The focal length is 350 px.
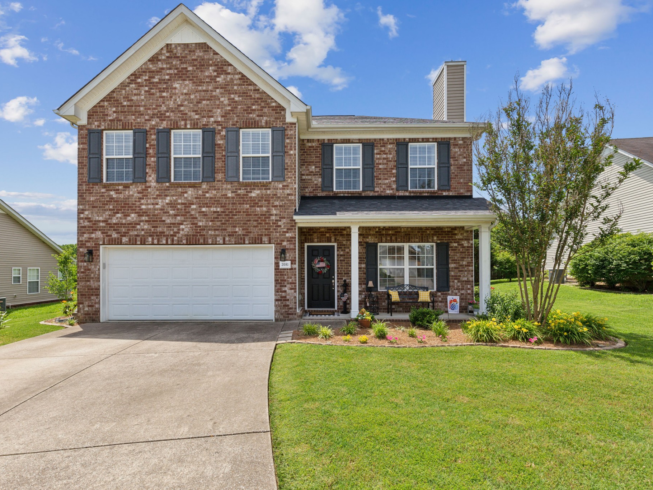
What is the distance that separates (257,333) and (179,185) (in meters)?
4.85

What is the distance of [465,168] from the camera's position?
11683 millimetres

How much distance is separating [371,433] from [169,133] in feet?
31.7

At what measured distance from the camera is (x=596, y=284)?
55.6 feet

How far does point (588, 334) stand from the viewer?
25.0ft

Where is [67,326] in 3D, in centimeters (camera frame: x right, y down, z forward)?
(-734, 230, 973)

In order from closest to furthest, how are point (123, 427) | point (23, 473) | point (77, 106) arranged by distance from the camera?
point (23, 473) → point (123, 427) → point (77, 106)

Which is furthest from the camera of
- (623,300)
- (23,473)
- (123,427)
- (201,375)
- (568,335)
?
(623,300)

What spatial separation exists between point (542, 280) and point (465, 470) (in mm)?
5748

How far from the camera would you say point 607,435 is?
3775 mm

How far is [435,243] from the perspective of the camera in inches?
449

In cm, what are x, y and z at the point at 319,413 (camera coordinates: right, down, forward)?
(-9, 195, 411)

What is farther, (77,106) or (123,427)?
(77,106)

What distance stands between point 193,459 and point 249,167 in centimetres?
817

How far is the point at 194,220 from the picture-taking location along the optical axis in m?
10.0

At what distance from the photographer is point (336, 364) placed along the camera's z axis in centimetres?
596

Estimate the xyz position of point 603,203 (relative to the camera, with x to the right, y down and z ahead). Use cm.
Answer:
(1432, -214, 1898)

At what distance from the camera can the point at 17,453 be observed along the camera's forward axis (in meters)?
3.37

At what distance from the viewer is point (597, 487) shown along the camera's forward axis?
3.01 m

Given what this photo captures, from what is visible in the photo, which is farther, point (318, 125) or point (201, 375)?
point (318, 125)

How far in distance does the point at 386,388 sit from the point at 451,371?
138 centimetres

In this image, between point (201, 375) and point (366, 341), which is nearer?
point (201, 375)

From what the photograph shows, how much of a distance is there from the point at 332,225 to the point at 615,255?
41.0 feet
